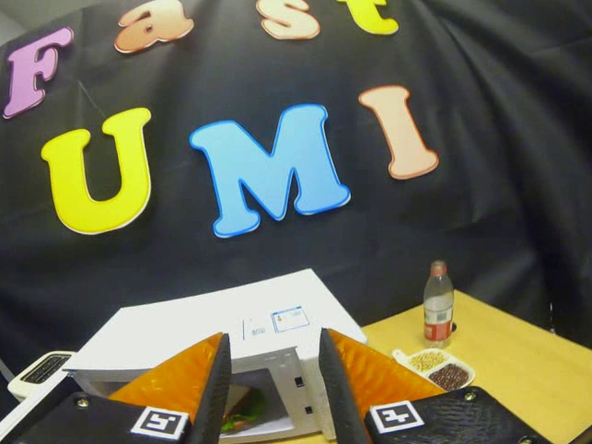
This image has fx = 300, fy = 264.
checking depth order, pixel <26, 156> or the microwave at <215, 322> nearer the camera?
Pretty sure it's the microwave at <215, 322>.
More than 0.5 m between the camera and pixel <103, 371>? (yes/no)
No
What is the direct line distance between pixel <26, 156> and the microwave at <215, 322>?
About 0.727 m.
Between pixel <451, 113> and pixel <413, 352>, which is at greater depth?
It would be pixel <451, 113>.
I want to know how far pixel <191, 68> is from the camera.
0.626 m or so.
the depth at pixel <396, 70>?
Depth: 0.754 m.
Tell me the distance from the camera to pixel <375, 307>.
Looks like 0.768 m.
